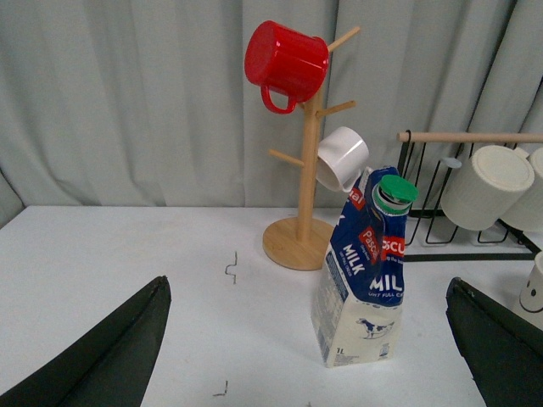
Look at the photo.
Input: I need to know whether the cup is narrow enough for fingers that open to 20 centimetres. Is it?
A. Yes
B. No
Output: A.
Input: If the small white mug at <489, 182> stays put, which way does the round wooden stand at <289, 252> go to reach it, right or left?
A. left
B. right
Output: B.
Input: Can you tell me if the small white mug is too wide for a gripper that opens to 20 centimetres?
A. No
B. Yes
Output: A.
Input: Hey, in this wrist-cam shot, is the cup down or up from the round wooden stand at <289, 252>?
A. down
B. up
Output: B.
